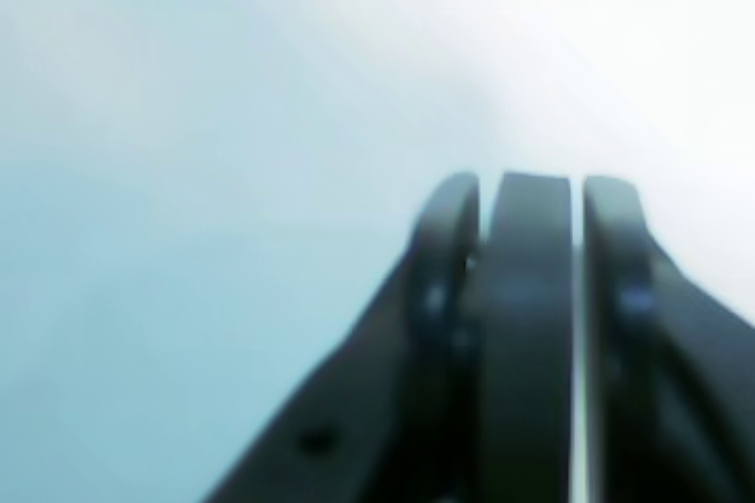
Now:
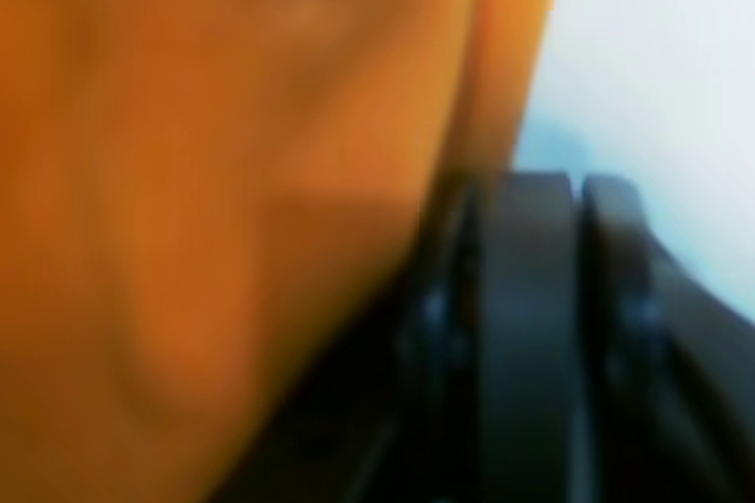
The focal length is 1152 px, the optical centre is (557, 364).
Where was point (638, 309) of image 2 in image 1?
on the gripper
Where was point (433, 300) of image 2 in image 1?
on the gripper
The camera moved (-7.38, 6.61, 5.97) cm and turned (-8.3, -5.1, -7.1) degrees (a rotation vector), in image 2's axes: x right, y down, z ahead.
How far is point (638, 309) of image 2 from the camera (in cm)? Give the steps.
Match in image 1: it moves with the camera, so can't triangulate
Depth ≈ 9.2 cm
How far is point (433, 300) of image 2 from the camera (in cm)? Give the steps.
Match in image 1: it moves with the camera, so can't triangulate
Depth ≈ 9.4 cm
